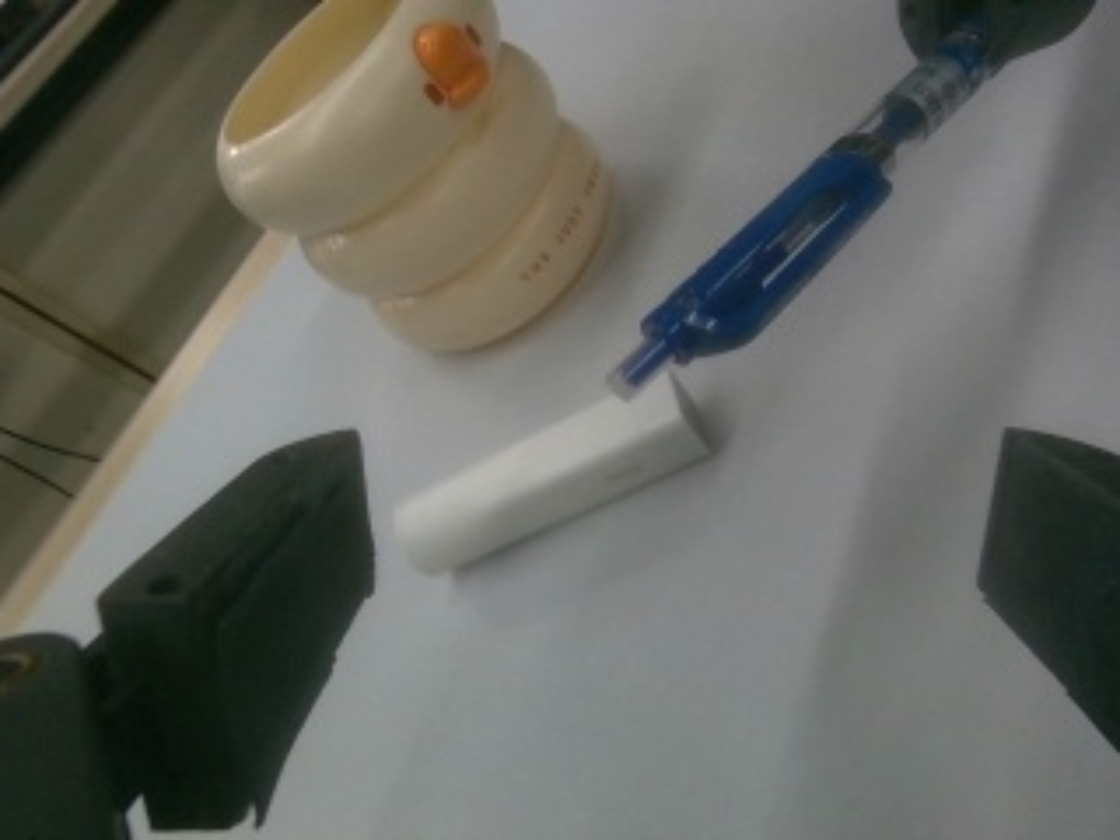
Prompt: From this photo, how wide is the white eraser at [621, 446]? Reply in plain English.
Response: A gripper closing on the white eraser at [621, 446] needs an opening of about 2.4 centimetres.

